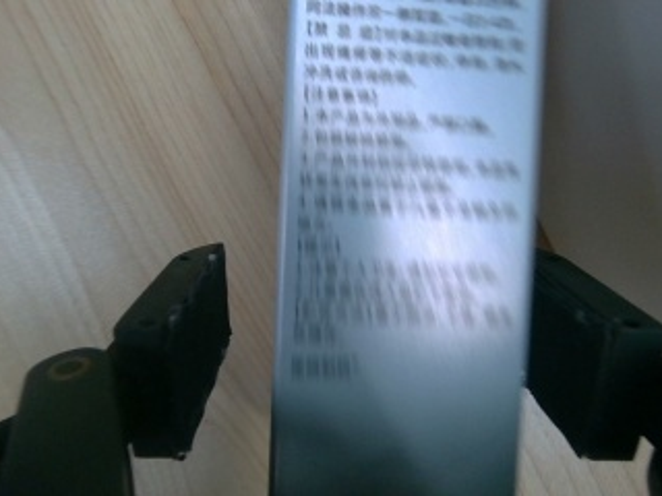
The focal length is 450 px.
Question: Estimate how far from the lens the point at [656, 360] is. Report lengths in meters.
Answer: 0.069 m

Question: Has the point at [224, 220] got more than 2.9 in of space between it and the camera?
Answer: Yes

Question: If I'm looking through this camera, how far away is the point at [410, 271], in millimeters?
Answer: 83 mm

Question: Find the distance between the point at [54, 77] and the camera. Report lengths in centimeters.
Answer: 14.5 cm

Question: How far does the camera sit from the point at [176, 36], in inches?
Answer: 5.8 in

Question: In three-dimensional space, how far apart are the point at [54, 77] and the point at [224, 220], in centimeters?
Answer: 7.3 cm

